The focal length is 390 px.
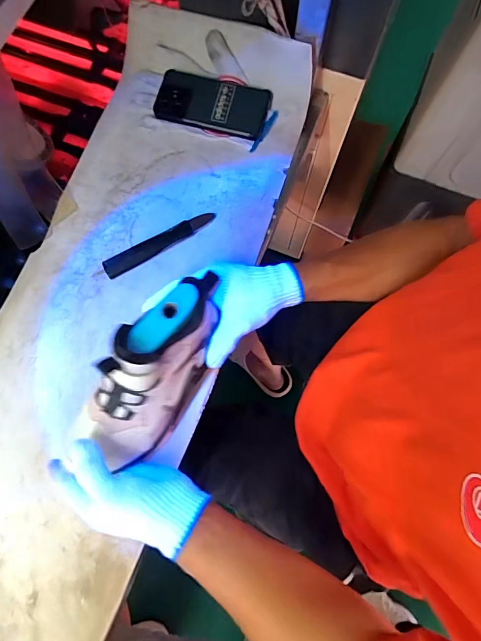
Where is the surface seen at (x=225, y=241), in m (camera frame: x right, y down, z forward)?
(-0.022, -0.114, 0.556)

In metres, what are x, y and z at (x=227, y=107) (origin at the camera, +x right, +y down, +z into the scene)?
(-0.019, -0.319, 0.580)

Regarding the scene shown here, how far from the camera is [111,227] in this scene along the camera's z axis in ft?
1.821

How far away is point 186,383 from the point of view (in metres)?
0.445

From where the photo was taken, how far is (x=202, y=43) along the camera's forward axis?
58.8cm

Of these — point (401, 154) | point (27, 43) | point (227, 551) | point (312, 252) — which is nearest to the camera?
point (227, 551)

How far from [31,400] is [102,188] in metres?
0.310

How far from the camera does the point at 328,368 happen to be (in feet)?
1.832

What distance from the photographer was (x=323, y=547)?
0.537m

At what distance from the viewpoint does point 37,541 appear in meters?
0.457

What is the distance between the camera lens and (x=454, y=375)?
0.306 m

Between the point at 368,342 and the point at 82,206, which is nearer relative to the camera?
the point at 368,342

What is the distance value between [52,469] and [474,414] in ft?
1.418

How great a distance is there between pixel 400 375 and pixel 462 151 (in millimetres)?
561

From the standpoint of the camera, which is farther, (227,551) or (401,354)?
(401,354)

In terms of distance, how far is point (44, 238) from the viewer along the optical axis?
546 millimetres

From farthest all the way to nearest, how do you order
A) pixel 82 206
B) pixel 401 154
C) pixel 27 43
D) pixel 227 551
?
pixel 401 154 > pixel 27 43 > pixel 82 206 > pixel 227 551

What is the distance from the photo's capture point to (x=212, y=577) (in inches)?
14.49

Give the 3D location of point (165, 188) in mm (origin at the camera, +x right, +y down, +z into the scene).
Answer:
(-111, -195, 570)

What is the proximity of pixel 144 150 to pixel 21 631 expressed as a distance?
633 millimetres

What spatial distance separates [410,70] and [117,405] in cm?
106.5

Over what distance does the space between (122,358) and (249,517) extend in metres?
0.393

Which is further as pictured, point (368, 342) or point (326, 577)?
point (368, 342)
